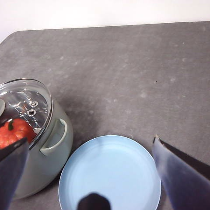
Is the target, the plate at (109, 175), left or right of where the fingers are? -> right
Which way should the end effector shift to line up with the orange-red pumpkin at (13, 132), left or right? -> left
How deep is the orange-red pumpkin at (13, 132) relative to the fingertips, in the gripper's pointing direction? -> around 255 millimeters
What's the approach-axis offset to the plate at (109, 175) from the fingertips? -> around 212 millimeters
